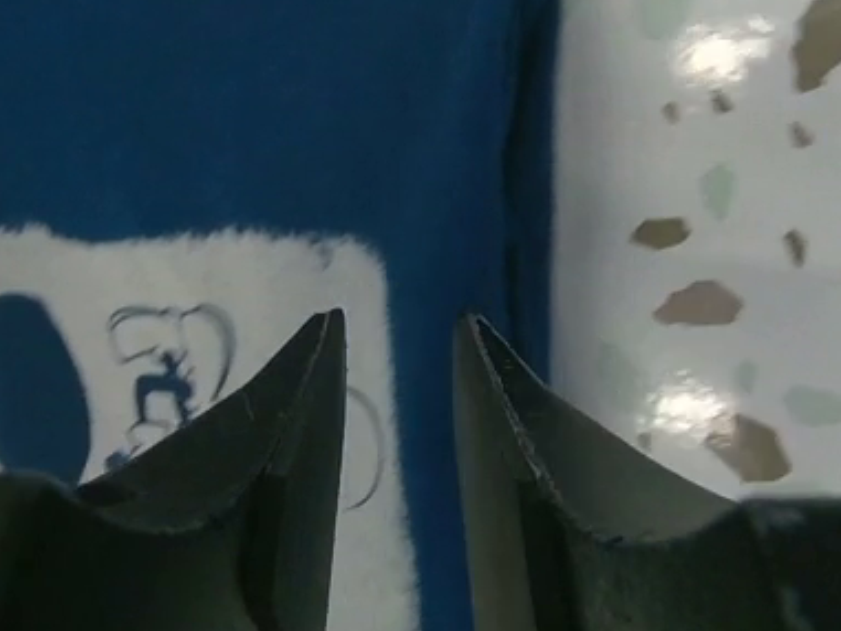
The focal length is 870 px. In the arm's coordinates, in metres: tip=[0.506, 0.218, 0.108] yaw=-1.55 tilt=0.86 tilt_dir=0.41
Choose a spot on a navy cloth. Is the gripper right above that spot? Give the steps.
Navy cloth: at (338, 71)
Where the gripper would land: (512, 279)
Gap right in the picture: about -0.040 m
Gap up in the picture: about 0.050 m
Picture right, in the arm's axes = (cos(yaw), sin(yaw)) = (cos(-1.55), sin(-1.55)) = (0.021, -1.000)
Picture up, in the arm's axes = (-sin(yaw), cos(yaw)) = (1.000, 0.021)
Move = gap right * picture right + gap up * picture up = -0.040 * (0.021, -1.000) + 0.050 * (1.000, 0.021) = (0.049, 0.041) m
New position = tip + move = (0.506, 0.218) + (0.049, 0.041) = (0.555, 0.259) m
Length of the move = sqrt(0.049^2 + 0.041^2) = 0.064 m
Lined up (within 0.02 m)? 0.064 >= 0.02, so no
